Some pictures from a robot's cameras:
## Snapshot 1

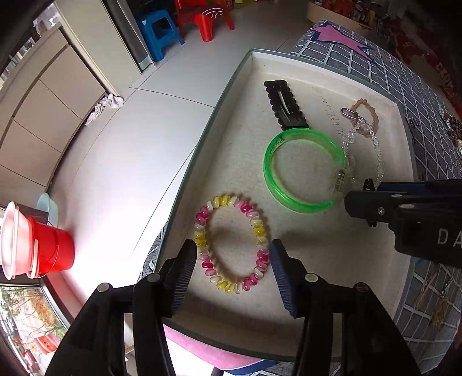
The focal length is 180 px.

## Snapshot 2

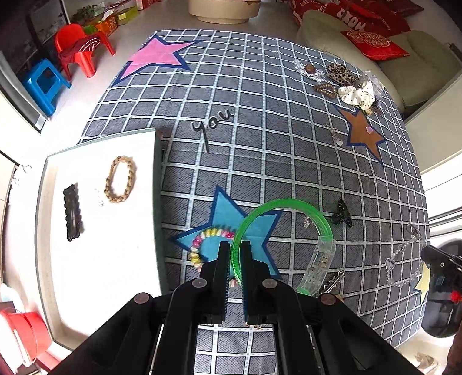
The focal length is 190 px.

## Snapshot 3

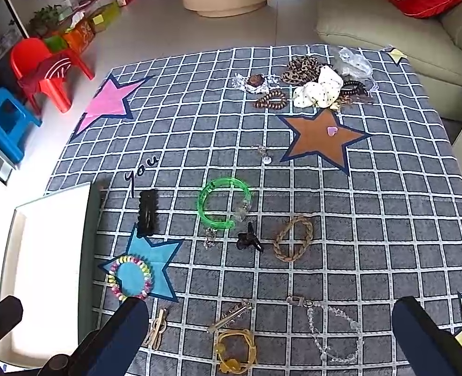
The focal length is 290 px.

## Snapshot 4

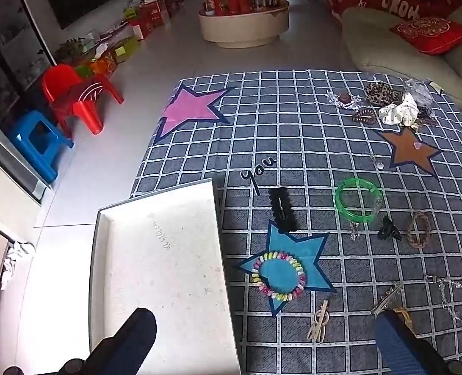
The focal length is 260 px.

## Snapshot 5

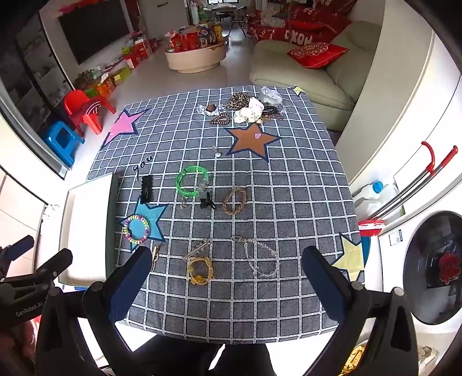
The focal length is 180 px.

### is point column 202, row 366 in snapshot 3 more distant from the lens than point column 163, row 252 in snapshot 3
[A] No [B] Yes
A

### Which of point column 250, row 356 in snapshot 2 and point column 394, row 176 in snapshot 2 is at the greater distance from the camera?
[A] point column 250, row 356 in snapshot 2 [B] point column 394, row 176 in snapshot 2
B

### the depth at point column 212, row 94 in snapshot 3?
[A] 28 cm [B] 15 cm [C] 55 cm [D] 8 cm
C

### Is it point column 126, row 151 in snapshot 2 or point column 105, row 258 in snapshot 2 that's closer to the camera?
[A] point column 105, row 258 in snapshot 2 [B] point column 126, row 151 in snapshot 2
A

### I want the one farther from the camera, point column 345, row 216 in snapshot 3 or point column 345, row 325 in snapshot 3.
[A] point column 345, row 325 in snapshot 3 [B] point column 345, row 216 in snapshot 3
B

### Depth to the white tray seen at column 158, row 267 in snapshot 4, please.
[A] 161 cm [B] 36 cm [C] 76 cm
B

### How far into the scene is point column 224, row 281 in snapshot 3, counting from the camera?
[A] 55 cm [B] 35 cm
B

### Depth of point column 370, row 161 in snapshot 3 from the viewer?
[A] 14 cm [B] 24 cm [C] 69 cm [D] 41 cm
D

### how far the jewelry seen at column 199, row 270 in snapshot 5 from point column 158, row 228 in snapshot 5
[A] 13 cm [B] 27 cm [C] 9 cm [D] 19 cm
A

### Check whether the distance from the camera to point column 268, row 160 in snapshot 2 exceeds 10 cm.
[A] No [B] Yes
B

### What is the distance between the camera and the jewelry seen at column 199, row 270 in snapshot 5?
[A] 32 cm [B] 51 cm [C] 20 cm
A

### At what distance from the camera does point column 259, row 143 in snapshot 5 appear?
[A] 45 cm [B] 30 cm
A

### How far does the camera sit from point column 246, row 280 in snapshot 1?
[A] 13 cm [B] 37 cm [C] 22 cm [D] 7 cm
A

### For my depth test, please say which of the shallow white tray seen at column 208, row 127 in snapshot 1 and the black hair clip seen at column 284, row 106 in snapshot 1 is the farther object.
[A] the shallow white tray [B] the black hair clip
B

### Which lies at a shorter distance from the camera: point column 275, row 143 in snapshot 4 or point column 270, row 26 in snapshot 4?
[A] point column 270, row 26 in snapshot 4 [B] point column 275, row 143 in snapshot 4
B

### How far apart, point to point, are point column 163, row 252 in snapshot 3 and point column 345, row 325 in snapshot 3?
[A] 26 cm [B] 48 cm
A

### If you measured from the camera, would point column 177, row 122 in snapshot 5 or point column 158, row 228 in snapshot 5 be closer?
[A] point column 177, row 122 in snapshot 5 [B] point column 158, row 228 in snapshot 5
B

